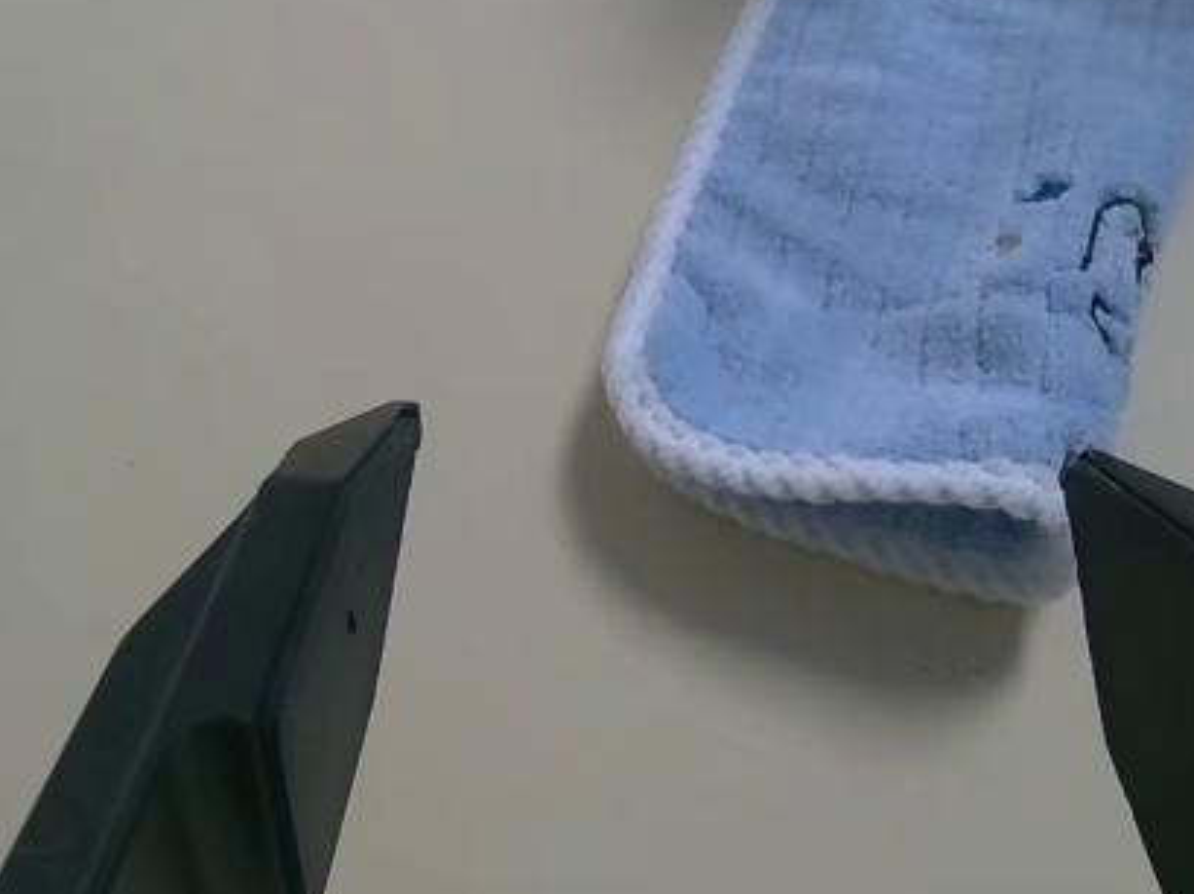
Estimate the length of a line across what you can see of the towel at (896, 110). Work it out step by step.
True span: about 11.1 cm
Edge pixels: (723, 58), (1179, 195)
Apparent span = sqrt((1179 - 723)^2 + (195 - 58)^2) = 476 px
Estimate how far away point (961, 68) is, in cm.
27.4
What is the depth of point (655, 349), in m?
0.23
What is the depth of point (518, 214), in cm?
27.8
